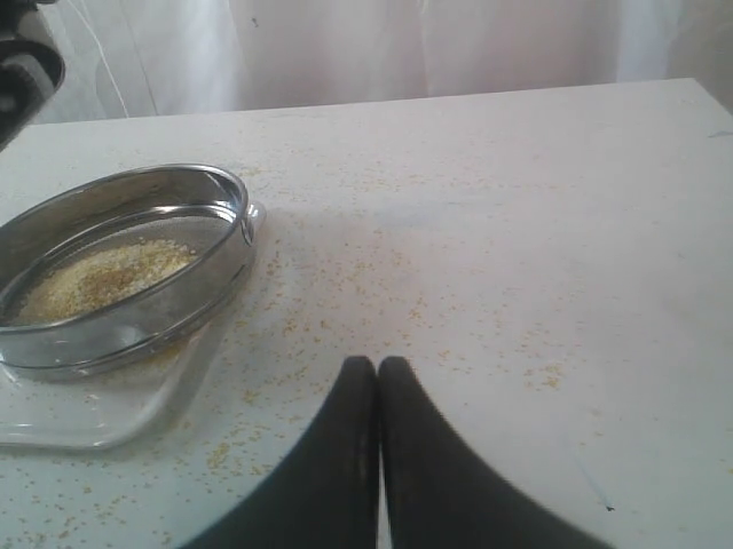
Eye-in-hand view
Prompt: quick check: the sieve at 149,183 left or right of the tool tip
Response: left

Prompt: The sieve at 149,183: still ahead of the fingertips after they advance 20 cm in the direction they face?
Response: yes

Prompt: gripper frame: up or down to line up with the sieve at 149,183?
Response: down

